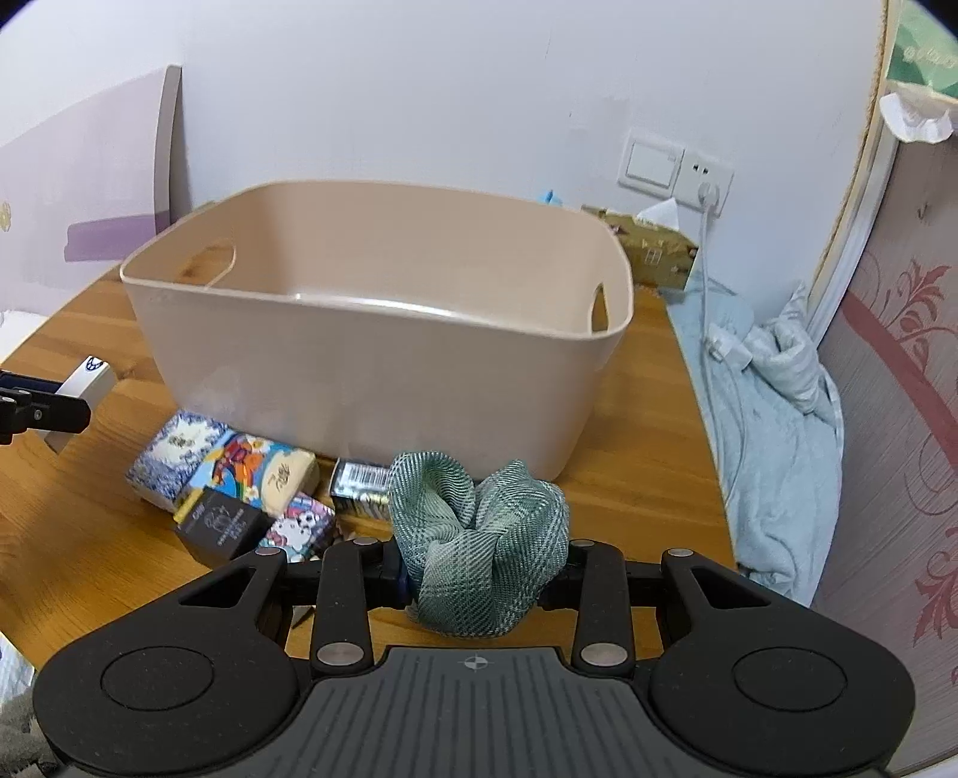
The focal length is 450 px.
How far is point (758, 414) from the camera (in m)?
0.47
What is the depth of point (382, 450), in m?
0.23
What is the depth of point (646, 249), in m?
0.48
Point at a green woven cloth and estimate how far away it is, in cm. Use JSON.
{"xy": [480, 549], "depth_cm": 9.5}
